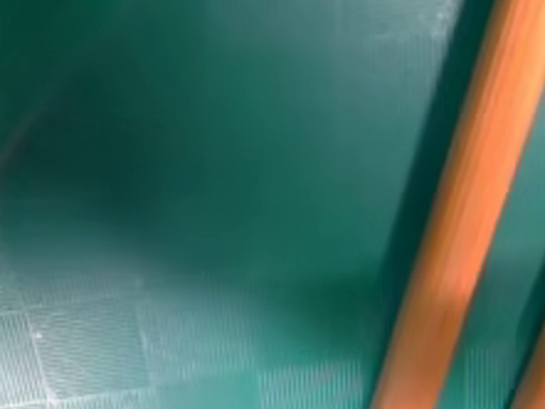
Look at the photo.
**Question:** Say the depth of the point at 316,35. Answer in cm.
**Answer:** 8.2 cm.

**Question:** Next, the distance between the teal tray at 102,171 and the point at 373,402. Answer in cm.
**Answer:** 4.4 cm.

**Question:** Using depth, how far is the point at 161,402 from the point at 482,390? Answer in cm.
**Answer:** 4.0 cm.

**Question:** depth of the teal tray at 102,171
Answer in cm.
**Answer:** 8.4 cm.

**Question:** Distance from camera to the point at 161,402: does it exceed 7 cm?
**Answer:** Yes.

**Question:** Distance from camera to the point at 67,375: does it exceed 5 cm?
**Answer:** Yes.

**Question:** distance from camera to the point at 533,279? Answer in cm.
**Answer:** 9.7 cm.

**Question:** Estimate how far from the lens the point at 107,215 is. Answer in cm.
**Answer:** 8.6 cm.

